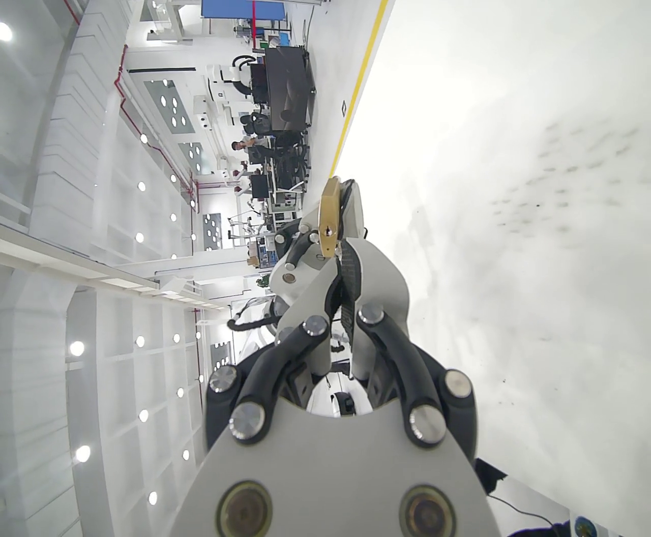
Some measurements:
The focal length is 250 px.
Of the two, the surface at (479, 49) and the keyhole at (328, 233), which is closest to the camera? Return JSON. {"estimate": "keyhole at (328, 233)"}
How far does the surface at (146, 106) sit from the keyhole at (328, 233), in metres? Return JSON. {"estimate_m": 6.24}
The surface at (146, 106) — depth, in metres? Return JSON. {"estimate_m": 4.43}
